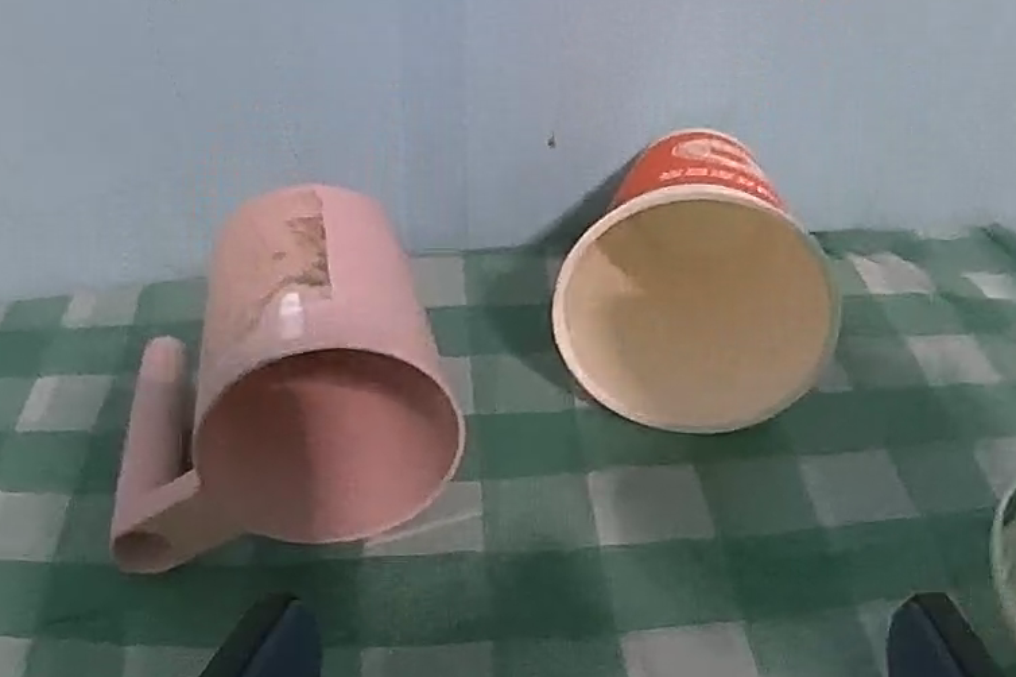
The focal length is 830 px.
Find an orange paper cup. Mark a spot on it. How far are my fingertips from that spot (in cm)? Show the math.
Where the fingertips would meet: pixel (597, 587), depth ≈ 13.1 cm
Orange paper cup: pixel (698, 300), depth ≈ 29.4 cm
Ahead = object depth - fingertip depth = 29.4 - 13.1 = 16.3 cm
Right of the fingertips ≈ 3.6 cm
Down from the fingertips ≈ -6.0 cm
Total distance = sqrt(ahead^2 + right^2 + down^2) = sqrt(16.3^2 + 3.6^2 + (-6.0)^2) = 17.7 cm
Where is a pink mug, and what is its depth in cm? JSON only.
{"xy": [324, 409], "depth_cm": 25.9}
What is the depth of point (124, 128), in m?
0.276
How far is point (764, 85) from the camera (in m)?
0.330
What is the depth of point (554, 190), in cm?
34.3
